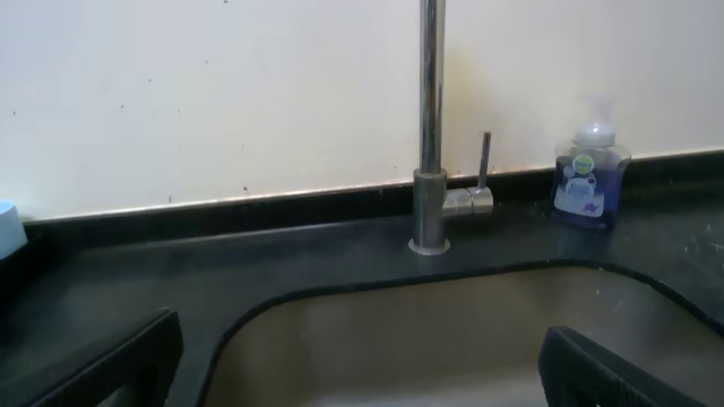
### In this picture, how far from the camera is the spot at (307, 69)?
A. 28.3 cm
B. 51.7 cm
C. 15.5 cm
B

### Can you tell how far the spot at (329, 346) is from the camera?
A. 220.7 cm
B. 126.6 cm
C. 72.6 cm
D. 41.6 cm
D

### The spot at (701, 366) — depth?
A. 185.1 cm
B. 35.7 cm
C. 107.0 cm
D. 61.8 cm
B

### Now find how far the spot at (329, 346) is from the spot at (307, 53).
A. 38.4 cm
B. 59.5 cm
A

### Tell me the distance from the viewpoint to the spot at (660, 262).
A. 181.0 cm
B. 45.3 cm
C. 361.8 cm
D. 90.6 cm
B

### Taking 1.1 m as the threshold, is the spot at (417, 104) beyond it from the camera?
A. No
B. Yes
A

